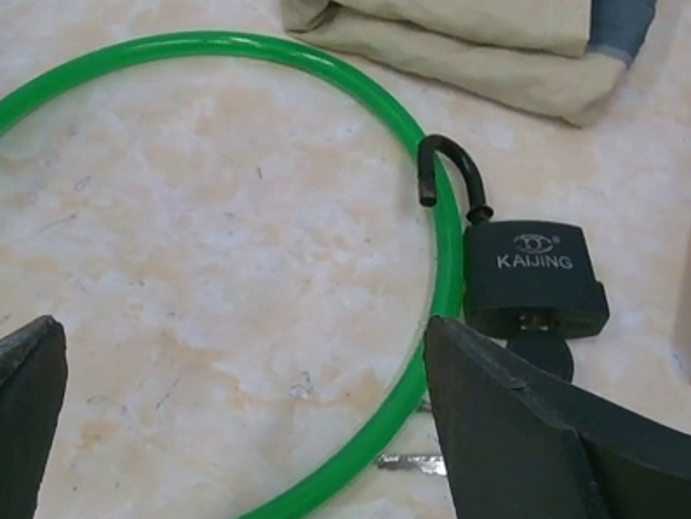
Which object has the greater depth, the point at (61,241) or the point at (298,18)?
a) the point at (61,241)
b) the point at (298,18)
b
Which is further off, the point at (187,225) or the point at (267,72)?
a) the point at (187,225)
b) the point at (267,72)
b
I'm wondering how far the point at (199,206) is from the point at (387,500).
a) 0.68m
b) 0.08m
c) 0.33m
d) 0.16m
d
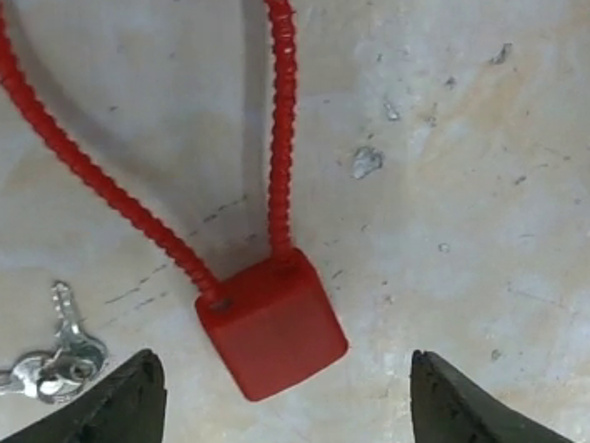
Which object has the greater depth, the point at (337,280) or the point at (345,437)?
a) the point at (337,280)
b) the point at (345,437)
b
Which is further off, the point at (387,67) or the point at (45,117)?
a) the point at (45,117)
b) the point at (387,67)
b
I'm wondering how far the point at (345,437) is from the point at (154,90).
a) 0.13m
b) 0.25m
a
